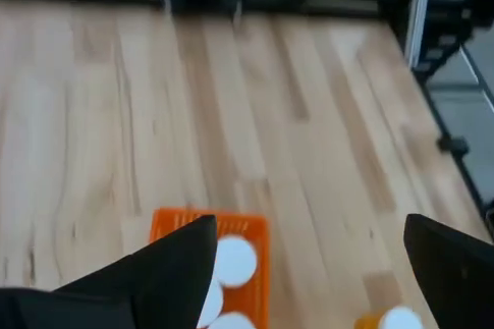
<question>In which direction and by how much should the end effector translate sideways to align with the stray bottle near 393,328?</question>
<answer>Just about 9.6 cm to the right.</answer>
<question>Quick one: depth of the stray bottle near 393,328?</question>
<answer>32.0 cm.</answer>
<question>For alignment with the stray bottle near 393,328, how much vertical motion in the tool frame does the gripper need?</question>
<answer>Moving 19.7 cm down aligns it.</answer>
